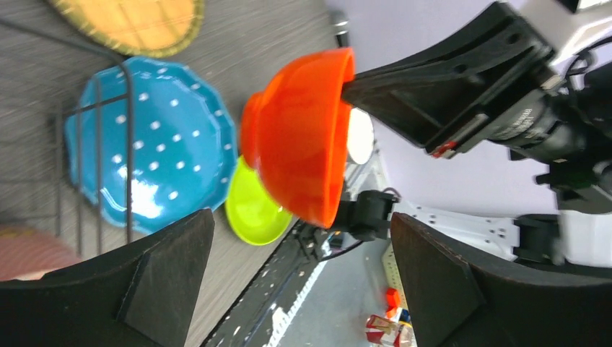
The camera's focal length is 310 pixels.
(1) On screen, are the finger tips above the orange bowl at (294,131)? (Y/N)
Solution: N
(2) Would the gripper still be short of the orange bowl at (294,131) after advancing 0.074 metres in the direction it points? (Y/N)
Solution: N
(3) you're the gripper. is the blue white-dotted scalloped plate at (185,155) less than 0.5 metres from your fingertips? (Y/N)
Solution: Y
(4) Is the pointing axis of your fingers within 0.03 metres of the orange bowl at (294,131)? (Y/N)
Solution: Y
